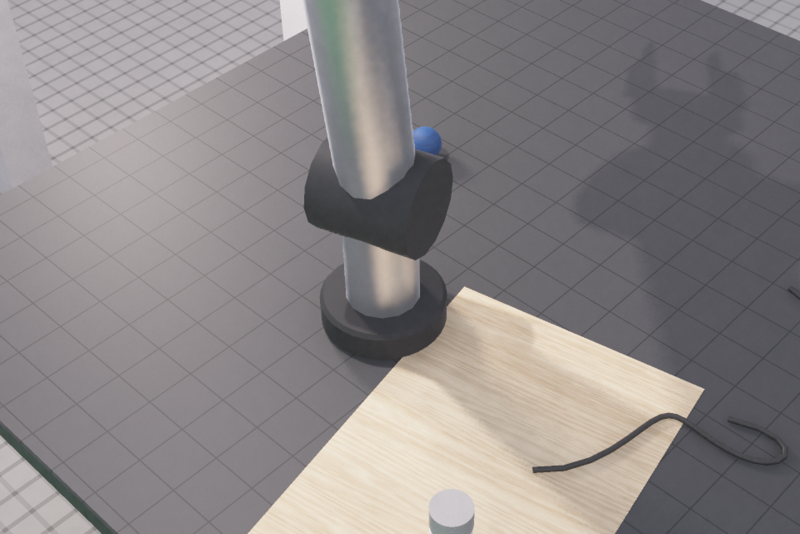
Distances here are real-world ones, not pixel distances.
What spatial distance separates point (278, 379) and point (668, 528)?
15.49 inches

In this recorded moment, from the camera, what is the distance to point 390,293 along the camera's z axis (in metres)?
1.178

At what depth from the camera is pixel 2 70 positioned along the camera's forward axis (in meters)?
2.441

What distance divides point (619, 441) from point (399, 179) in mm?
313

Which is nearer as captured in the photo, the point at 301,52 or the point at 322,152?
the point at 322,152

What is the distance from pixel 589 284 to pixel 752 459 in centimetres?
26.5

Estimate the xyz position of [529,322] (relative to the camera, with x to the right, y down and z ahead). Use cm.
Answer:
(13.2, 5.6, 123.9)

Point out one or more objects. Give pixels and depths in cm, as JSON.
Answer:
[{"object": "ball", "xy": [427, 140], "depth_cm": 141.1}]

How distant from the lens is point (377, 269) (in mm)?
1155

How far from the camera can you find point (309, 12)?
95.0cm

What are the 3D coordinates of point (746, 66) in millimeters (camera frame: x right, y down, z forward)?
(446, -258, 1571)

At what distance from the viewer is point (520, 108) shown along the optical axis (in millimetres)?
1513

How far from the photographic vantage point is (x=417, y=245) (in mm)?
1122

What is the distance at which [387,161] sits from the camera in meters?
1.059

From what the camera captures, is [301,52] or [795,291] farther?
[301,52]

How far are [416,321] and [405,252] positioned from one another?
11.2cm

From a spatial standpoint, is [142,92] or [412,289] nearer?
[412,289]

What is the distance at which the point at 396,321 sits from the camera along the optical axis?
3.920 feet
